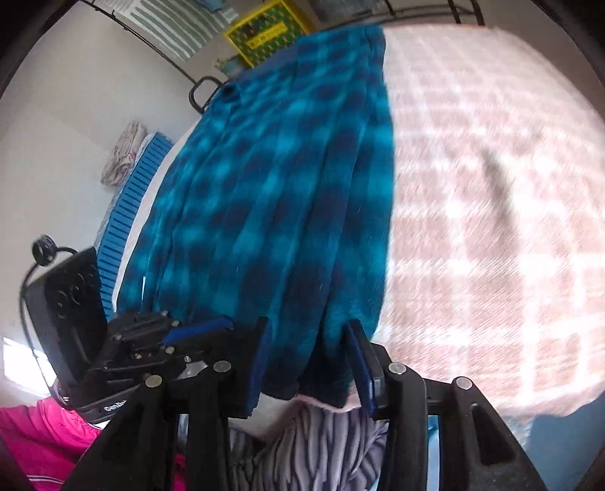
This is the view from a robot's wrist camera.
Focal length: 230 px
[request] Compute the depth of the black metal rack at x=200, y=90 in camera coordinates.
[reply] 131.4 cm
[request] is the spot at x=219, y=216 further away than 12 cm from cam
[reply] yep
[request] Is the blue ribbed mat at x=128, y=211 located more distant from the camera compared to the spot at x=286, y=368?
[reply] yep
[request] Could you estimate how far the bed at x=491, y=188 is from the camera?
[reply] 11.7 cm
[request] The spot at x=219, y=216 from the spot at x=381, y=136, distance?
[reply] 17.5 cm
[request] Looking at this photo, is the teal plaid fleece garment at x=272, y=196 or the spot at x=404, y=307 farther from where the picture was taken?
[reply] the teal plaid fleece garment at x=272, y=196
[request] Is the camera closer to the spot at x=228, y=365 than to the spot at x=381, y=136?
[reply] yep
